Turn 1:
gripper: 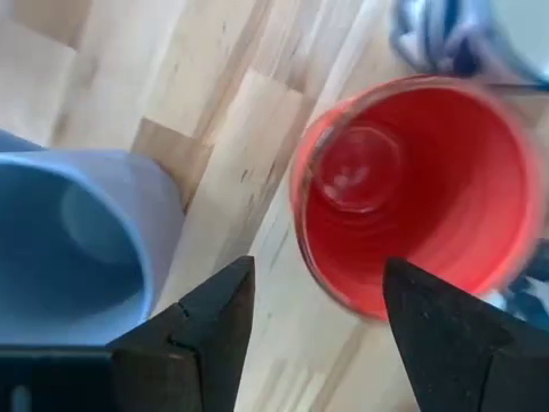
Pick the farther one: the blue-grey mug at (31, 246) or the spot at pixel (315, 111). The spot at pixel (315, 111)
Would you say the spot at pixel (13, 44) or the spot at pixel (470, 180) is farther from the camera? The spot at pixel (13, 44)
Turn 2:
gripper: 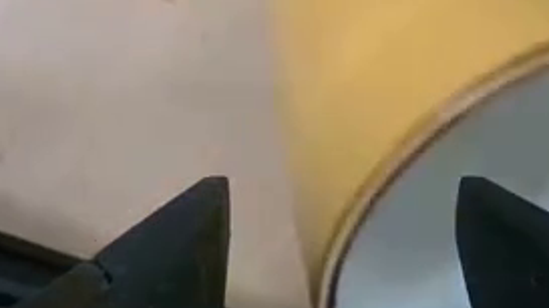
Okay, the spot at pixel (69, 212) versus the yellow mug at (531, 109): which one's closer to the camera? The yellow mug at (531, 109)
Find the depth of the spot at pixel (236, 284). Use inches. 10.8 inches
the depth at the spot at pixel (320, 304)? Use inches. 4.4 inches
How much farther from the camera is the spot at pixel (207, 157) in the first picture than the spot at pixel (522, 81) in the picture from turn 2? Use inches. 5.1 inches
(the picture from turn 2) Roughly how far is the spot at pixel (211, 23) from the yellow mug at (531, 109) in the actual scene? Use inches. 4.9 inches
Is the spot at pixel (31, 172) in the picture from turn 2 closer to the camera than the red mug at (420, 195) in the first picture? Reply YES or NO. NO
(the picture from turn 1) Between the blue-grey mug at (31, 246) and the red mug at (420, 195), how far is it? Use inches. 7.8 inches
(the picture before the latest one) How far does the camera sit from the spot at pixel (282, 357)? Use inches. 10.0 inches
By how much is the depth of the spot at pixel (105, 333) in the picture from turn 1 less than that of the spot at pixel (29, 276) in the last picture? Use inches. 3.2 inches
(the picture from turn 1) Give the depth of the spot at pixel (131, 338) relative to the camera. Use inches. 2.5 inches
